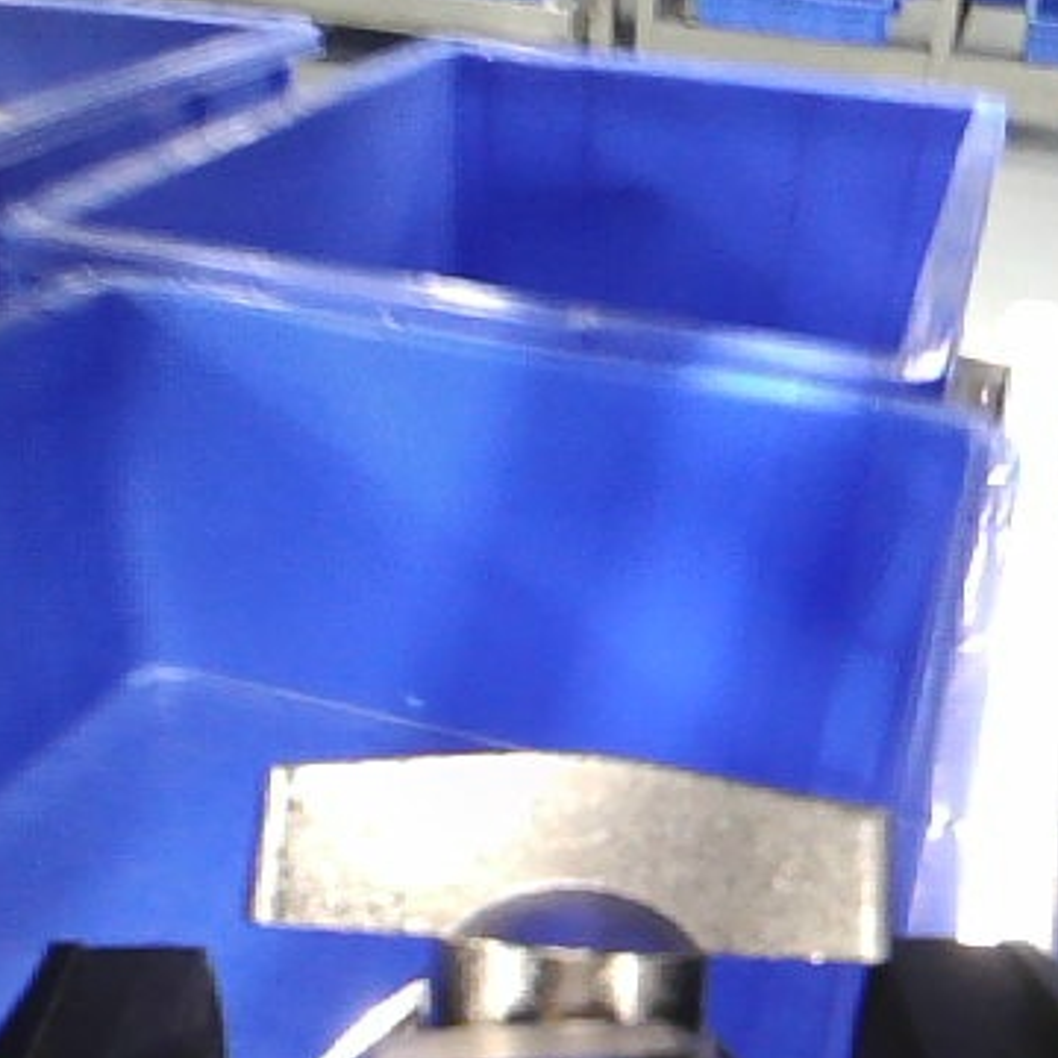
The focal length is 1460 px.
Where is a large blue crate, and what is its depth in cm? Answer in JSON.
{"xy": [656, 210], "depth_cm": 89.0}
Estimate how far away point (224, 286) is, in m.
0.500
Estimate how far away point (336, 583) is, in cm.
53.4
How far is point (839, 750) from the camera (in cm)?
49.2
